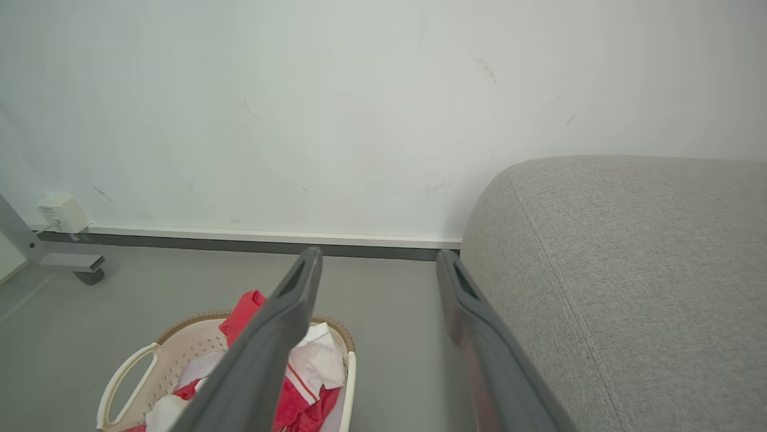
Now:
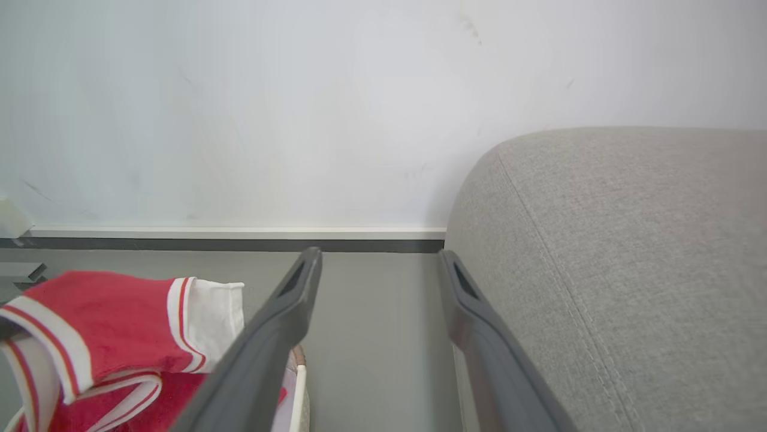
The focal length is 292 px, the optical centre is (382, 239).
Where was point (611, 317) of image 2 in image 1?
[587, 297]
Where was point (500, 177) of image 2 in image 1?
[509, 194]
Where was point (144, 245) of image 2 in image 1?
[189, 245]
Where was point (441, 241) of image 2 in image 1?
[457, 250]
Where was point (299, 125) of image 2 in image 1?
[337, 145]
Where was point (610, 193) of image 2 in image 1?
[594, 209]
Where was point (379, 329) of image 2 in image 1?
[399, 326]
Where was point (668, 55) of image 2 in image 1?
[660, 93]
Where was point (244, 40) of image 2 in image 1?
[299, 75]
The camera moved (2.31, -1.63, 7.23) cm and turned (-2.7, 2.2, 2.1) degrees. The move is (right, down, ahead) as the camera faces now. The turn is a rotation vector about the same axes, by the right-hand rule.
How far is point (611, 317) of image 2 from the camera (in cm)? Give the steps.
Same point in image 1: (587, 297)
Lens distortion: too large to triangulate
Depth: about 16.6 cm
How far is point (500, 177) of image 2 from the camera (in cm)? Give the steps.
Same point in image 1: (509, 194)
Lens distortion: small
Without the rotation = (509, 194) rotated by (2.7, -2.2, -2.1) degrees = (495, 176)
Disparity in x = 495 - 500 = -5 px, too small to triangulate
Depth: about 30.9 cm
